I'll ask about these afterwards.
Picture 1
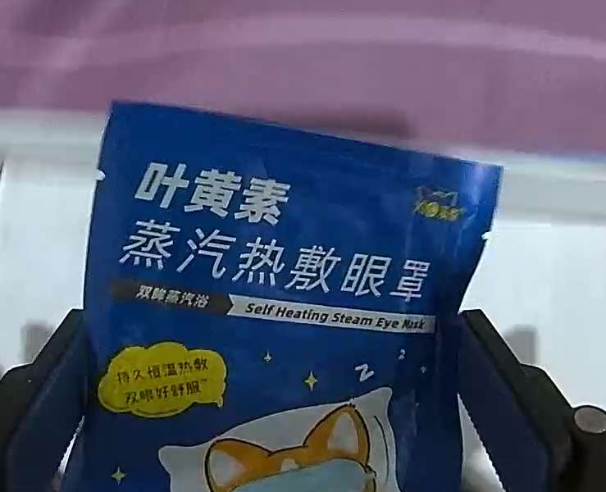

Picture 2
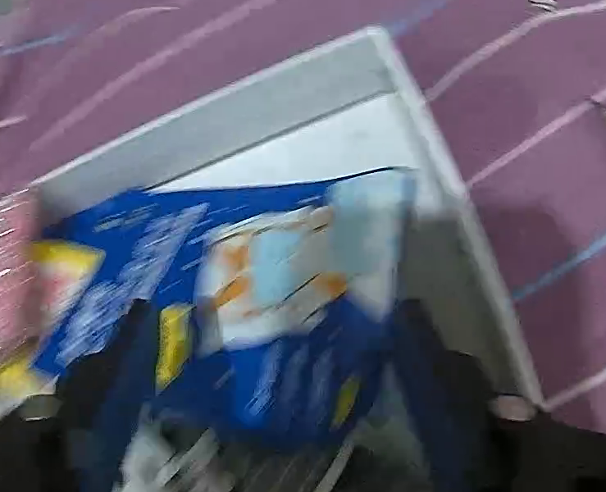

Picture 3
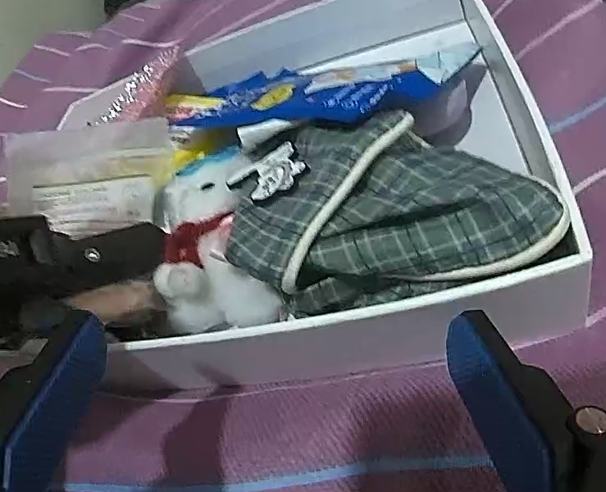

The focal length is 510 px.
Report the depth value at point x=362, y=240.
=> Roughly 13.1 centimetres from the viewpoint.
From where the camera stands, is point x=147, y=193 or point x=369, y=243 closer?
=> That would be point x=369, y=243.
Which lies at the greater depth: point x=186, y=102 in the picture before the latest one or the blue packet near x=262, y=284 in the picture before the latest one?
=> Point x=186, y=102 in the picture before the latest one, by depth.
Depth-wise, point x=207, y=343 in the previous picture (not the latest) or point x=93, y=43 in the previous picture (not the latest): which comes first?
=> I'd say point x=207, y=343 in the previous picture (not the latest).
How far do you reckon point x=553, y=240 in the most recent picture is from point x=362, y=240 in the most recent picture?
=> roughly 5.0 centimetres
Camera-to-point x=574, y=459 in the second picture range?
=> 7.1 centimetres or so.
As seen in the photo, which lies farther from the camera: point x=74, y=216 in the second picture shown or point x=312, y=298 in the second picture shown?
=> I'd go with point x=74, y=216 in the second picture shown.
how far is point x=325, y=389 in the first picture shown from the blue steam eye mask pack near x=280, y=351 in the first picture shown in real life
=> I'd say 1.3 centimetres.
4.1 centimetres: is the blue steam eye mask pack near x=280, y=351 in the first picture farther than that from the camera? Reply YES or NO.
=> YES
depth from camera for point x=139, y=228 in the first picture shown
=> Its depth is about 9.4 centimetres.
